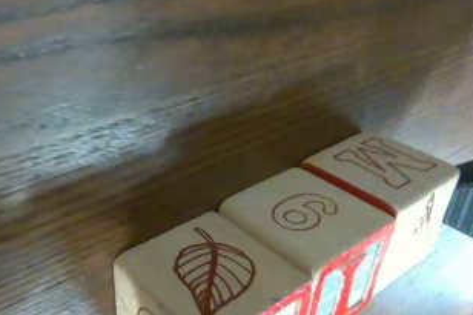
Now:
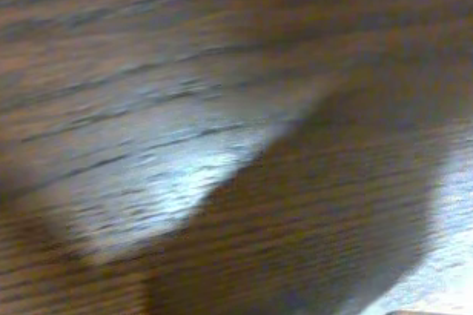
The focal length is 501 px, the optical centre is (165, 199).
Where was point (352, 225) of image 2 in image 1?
[42, 229]
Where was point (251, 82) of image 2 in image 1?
out of view
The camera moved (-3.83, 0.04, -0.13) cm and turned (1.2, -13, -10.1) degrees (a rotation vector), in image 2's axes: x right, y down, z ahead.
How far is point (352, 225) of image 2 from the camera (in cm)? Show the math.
In image 1: (42, 229)
Lens distortion: small
Without the rotation = (42, 229) rotated by (-1.2, 13, 10.1) degrees = (153, 227)
Disparity in x = 153 − 352 = -199 px
Pixels from centre = 153 − 165 = -12 px
Depth = (focal length × move right − pixels from centre × move ahead) ÷ disparity = (501 × (-3.83) − (-12) × (-0.13)) ÷ (-199) = (-1918.83 − 1.56) ÷ (-199) = -1920.39 ÷ (-199) = 9.7 cm
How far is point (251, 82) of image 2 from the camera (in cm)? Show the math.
In image 1: out of view, so can't triangulate
Depth ≈ 7.0 cm
